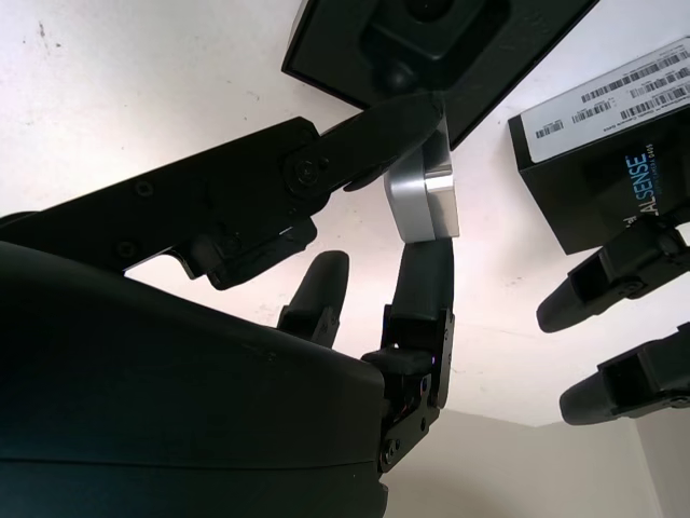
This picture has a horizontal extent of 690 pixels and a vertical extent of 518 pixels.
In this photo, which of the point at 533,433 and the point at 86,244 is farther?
the point at 533,433

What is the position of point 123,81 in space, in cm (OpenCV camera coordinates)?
(-12.5, -9.7, 22.7)

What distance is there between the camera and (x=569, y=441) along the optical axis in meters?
1.30

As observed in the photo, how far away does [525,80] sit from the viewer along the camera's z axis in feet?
0.70

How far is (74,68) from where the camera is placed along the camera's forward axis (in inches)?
8.77

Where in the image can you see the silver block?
(423, 200)

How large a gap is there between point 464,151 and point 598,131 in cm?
7.7

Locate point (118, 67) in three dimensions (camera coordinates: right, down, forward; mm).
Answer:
(-124, -101, 220)

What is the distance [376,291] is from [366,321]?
0.07 meters

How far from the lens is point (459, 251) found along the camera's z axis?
1.143 ft

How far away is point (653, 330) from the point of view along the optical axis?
1.513ft

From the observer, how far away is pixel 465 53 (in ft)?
0.54

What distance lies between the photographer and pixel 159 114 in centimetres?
24.6

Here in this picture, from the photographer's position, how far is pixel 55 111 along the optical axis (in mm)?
249

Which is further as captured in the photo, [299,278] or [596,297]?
[299,278]

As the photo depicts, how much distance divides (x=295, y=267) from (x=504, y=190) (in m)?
0.19

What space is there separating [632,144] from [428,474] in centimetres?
109.2

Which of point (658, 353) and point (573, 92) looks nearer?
point (658, 353)
